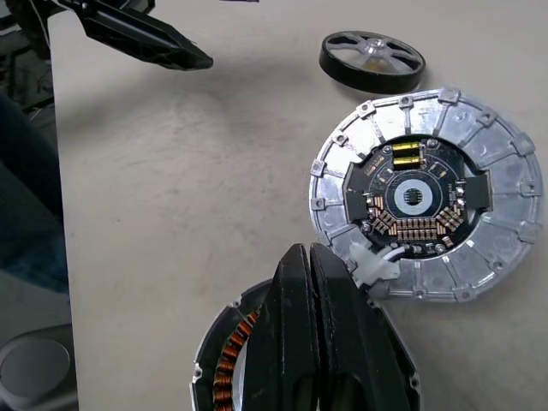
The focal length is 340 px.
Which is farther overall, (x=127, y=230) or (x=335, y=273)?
(x=127, y=230)

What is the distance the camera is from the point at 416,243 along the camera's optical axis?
0.484 ft

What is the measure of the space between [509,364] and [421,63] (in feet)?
0.699

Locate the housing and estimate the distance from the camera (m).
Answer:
(225, 363), 0.150 m

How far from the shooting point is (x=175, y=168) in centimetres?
27.1

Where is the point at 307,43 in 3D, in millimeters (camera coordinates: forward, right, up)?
(348, 39, 169)

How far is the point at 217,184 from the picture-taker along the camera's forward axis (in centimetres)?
25.0

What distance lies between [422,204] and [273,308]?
0.334ft

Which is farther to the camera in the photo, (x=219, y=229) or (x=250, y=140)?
(x=250, y=140)

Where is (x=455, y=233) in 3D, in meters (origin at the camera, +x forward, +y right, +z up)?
(0.142, 0.078, -0.012)

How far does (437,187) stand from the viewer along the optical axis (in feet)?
0.475

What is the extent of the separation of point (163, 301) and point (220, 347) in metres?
0.061

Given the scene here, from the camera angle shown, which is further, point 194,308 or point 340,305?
point 194,308

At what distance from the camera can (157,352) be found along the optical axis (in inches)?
7.10

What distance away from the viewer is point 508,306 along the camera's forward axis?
15.8cm

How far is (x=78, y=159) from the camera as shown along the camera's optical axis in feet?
0.998

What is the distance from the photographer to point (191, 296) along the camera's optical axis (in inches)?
7.78

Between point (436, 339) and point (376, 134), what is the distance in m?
0.099
